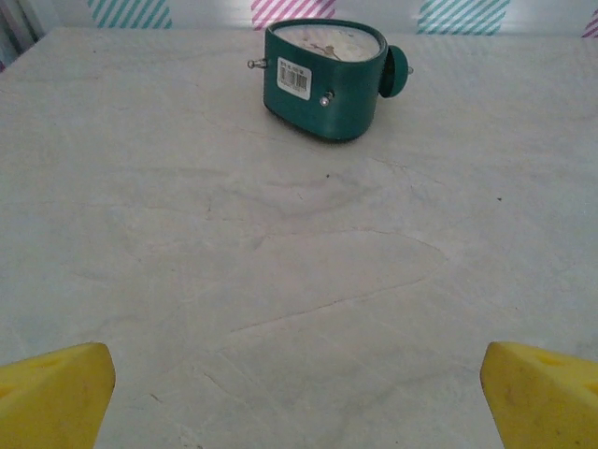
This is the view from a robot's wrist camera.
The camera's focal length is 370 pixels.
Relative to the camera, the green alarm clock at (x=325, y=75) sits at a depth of 228 mm.
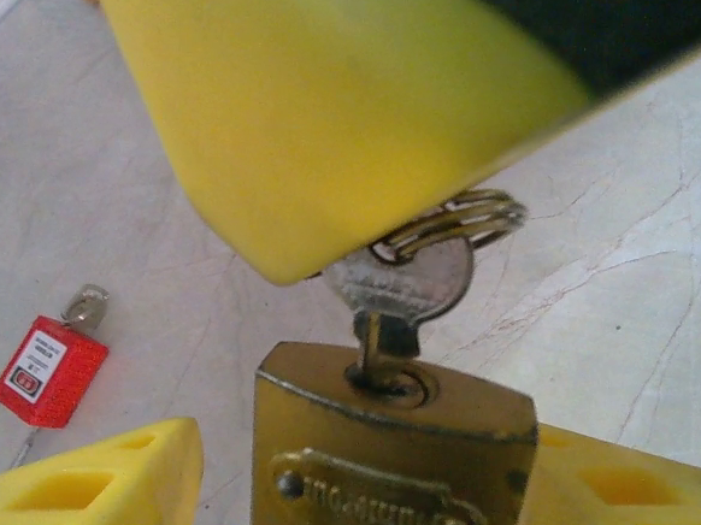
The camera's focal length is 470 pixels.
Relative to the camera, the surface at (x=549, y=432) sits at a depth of 82 mm.
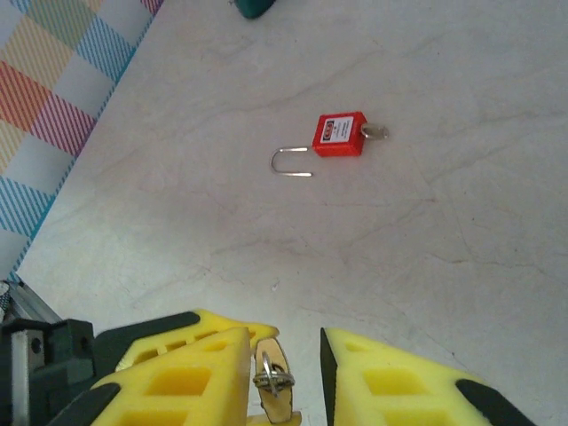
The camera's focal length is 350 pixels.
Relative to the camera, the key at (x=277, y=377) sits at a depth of 130 mm.
